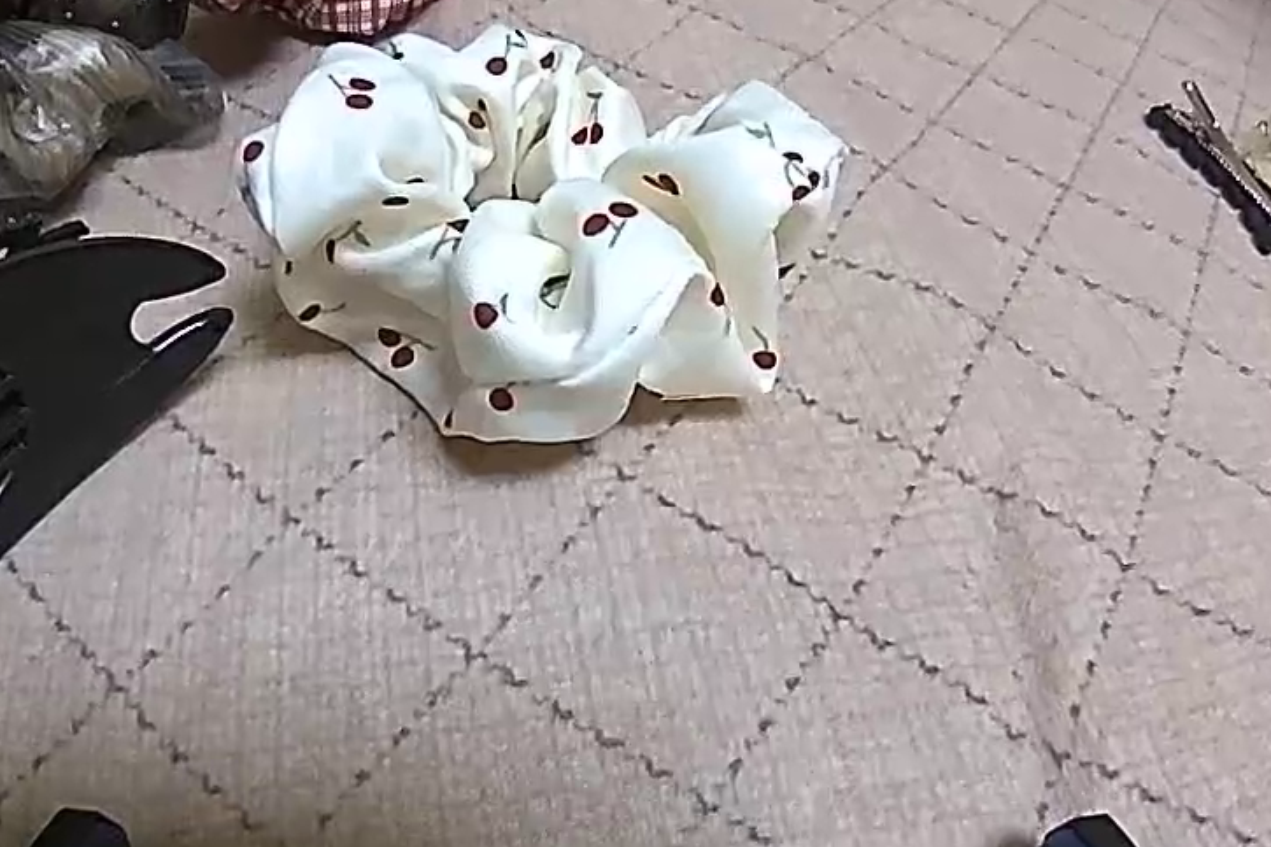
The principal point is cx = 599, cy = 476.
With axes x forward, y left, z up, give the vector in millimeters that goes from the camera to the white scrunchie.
[143, 14, 40]
